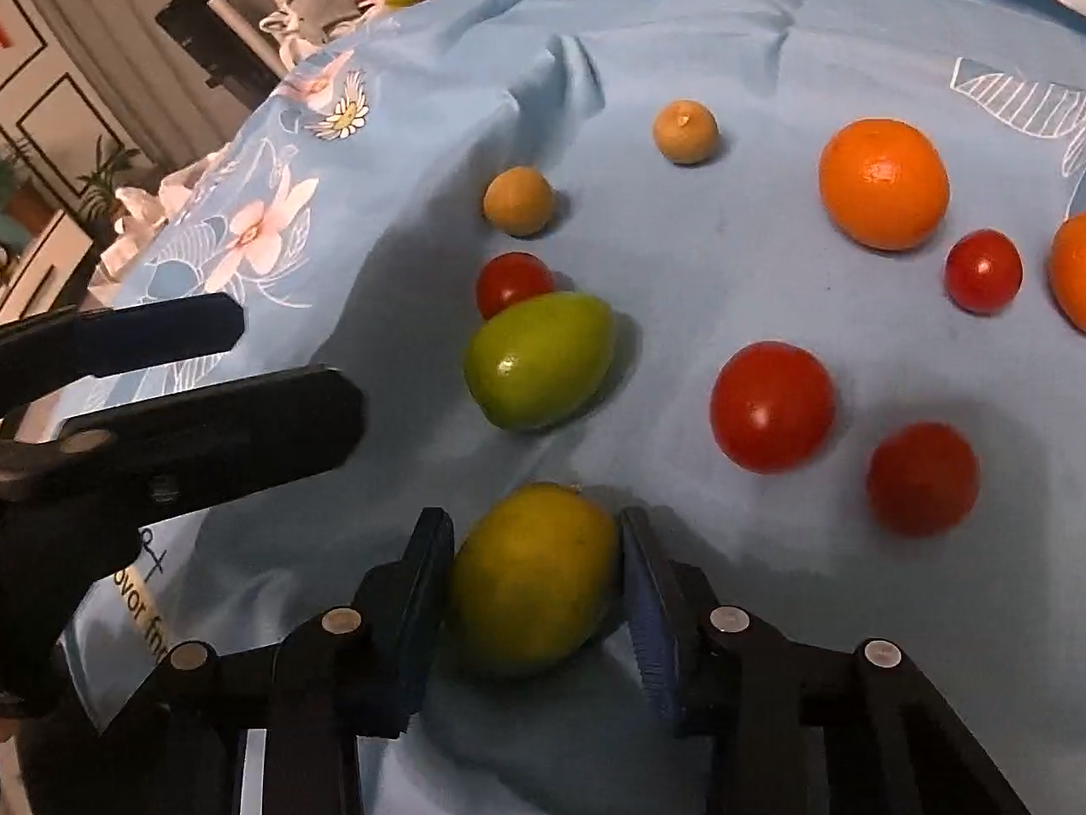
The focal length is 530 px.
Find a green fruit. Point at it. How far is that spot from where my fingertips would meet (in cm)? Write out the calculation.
Where the fingertips would meet: pixel (538, 531), depth ~ 12.9 cm
Green fruit: pixel (538, 360), depth ~ 13.0 cm
Ahead = object depth - fingertip depth = 13.0 - 12.9 = 0.1 cm
Right of the fingertips ~ 0.0 cm
Down from the fingertips ~ -4.3 cm
Distance = sqrt(ahead**2 + right**2 + down**2) = sqrt(0.1**2 + 0.0**2 + (-4.3)**2) = 4.3 cm
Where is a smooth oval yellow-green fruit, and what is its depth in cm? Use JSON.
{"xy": [533, 578], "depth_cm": 9.8}
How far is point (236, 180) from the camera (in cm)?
31.7
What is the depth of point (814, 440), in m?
0.108
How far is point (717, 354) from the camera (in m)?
0.145
